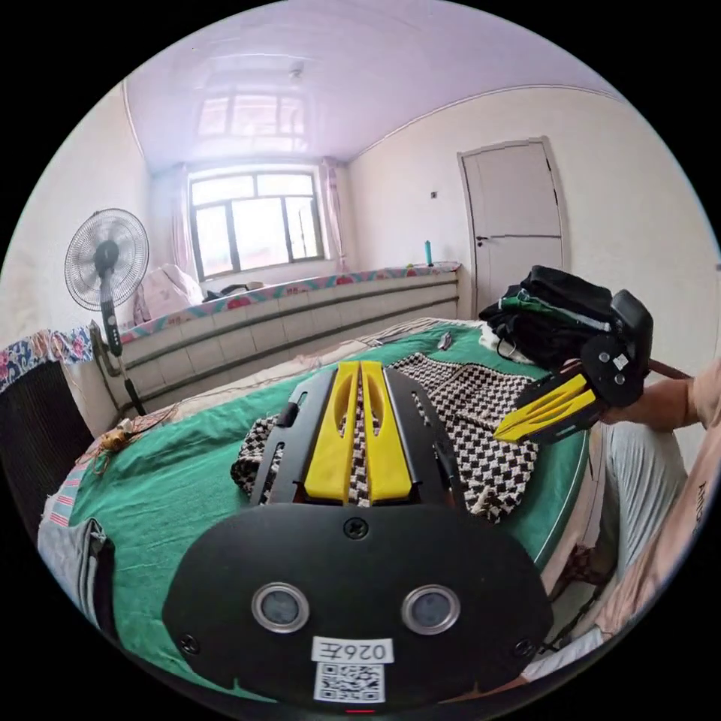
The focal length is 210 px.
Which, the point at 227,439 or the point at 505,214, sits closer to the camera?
the point at 227,439

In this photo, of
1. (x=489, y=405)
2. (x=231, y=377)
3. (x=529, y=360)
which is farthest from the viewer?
(x=231, y=377)

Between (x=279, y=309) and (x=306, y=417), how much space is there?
1338 millimetres

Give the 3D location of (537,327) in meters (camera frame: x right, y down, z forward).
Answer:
(0.532, -0.124, 0.512)

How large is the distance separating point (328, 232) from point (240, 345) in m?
2.777

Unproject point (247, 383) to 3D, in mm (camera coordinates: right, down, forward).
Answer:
(-423, 54, 704)

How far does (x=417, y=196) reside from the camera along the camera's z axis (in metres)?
2.121

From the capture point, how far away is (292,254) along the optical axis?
115.68 inches

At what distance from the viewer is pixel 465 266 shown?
6.848 feet

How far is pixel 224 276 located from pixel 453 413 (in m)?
3.199

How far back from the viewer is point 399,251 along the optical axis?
2730 mm

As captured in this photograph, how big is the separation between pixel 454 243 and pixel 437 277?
53.3 centimetres

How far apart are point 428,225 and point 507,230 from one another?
1008mm

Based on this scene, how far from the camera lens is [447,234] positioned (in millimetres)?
2086

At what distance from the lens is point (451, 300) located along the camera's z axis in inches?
91.55

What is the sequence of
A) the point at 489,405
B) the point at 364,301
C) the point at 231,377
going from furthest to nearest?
the point at 364,301 > the point at 231,377 > the point at 489,405

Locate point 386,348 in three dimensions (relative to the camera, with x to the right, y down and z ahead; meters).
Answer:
(0.088, -0.078, 0.808)

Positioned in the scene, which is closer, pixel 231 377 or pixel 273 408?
pixel 273 408

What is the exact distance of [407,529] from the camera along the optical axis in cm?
4.6

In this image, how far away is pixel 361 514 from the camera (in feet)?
0.163

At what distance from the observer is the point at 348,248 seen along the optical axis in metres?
3.250

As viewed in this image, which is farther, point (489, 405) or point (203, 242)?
point (203, 242)

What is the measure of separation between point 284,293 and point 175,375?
0.843 metres
